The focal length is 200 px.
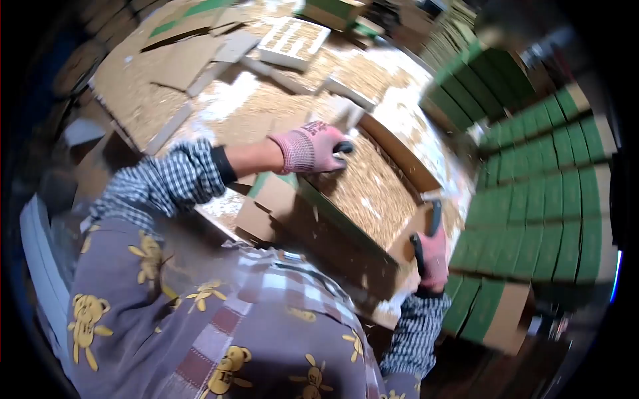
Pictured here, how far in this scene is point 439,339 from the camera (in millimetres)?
646

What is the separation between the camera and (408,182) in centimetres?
43.7

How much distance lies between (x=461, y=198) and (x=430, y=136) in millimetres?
320

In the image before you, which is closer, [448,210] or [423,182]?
[423,182]

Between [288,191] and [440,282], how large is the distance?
0.399 meters

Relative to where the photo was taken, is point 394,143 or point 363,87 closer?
point 394,143

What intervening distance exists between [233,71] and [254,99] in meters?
0.169

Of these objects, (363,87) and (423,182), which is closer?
(423,182)

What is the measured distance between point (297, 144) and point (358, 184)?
0.193m

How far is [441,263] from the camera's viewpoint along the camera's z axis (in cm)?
29.8

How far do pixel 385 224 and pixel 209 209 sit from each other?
49.6cm

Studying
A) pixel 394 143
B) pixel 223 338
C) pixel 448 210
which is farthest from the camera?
pixel 448 210

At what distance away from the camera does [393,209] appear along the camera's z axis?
0.431 m

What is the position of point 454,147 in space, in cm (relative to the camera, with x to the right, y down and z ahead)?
(66.0, -24.8, 78.0)

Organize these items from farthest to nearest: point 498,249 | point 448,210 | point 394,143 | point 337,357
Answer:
point 448,210, point 498,249, point 394,143, point 337,357

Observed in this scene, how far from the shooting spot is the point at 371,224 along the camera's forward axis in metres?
0.417

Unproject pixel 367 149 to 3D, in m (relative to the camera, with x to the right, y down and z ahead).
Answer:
(0.111, -0.105, 0.415)

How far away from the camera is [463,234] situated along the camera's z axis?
0.721 m

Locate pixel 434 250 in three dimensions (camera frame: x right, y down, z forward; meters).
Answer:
(0.212, 0.090, 0.309)

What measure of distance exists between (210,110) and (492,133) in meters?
1.297

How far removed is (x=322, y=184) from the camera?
0.388m

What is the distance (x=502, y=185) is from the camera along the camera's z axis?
60.1 cm

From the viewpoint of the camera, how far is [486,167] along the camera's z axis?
72.4 centimetres
